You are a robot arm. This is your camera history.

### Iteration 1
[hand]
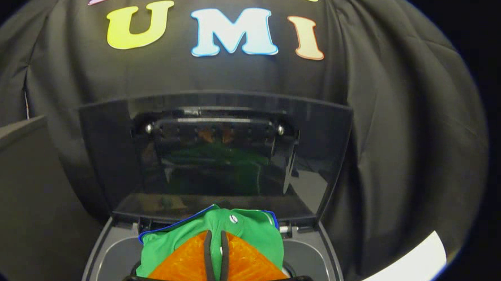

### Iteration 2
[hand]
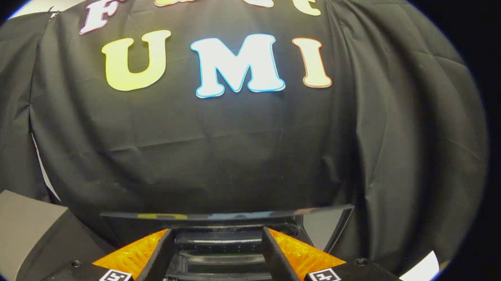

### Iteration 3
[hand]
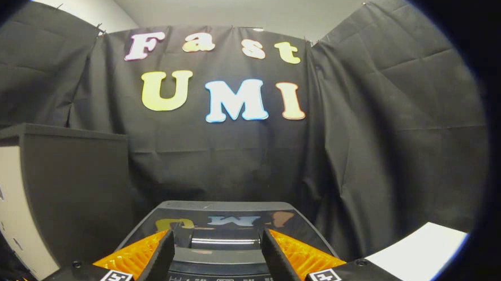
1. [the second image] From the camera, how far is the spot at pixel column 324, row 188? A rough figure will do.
91 centimeters.
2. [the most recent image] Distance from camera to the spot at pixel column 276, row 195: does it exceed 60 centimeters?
Yes.
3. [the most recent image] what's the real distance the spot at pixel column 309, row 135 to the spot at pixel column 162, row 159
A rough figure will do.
87 centimeters.
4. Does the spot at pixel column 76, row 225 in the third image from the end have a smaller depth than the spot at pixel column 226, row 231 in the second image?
No.
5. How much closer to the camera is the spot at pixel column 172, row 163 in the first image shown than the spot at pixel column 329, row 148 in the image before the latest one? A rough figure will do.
66 centimeters.
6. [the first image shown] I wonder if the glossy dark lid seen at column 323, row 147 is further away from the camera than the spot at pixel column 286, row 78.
No.
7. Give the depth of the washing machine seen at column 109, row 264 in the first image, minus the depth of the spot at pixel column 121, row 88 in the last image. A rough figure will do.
-74 centimeters.
